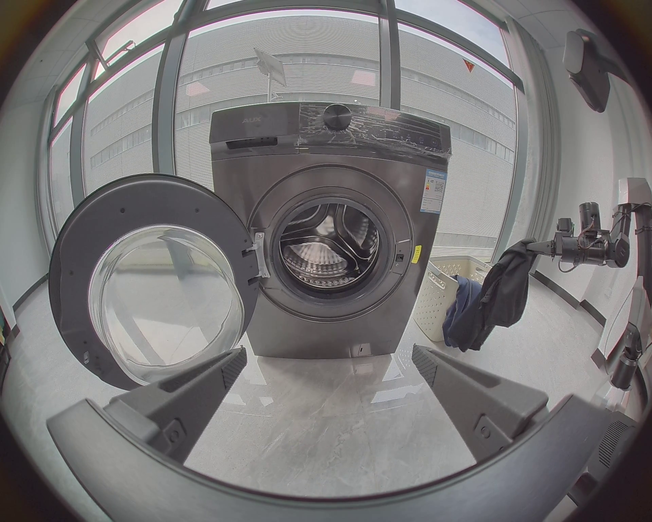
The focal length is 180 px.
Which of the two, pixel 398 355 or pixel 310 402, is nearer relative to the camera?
pixel 310 402

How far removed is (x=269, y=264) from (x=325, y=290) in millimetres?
212

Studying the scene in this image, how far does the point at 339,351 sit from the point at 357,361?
0.107 meters

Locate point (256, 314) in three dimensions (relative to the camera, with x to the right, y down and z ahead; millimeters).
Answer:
(-227, 179, 542)

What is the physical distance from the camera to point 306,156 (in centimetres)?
34.9

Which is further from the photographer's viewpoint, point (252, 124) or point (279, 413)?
point (279, 413)

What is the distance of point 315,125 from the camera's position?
316mm

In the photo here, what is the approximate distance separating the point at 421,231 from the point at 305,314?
1.400 ft

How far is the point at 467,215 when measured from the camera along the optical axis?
1.260m

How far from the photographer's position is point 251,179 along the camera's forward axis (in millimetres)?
365

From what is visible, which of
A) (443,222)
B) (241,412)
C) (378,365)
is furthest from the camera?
(443,222)

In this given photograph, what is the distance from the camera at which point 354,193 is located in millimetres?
399

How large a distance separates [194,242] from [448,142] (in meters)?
0.609

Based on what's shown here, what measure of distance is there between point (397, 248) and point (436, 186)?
196mm

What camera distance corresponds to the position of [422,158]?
1.158 ft

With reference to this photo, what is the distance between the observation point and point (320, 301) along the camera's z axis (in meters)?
0.533

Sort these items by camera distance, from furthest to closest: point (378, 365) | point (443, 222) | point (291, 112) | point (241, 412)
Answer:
point (443, 222)
point (378, 365)
point (241, 412)
point (291, 112)

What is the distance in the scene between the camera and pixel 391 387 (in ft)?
1.818

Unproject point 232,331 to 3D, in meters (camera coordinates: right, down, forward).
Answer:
(-0.187, 0.141, 0.312)

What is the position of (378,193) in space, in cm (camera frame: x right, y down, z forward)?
(12.8, -16.0, 39.8)

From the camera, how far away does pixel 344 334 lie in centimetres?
59.6

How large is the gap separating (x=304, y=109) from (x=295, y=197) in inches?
7.94

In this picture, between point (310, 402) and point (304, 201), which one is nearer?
point (304, 201)
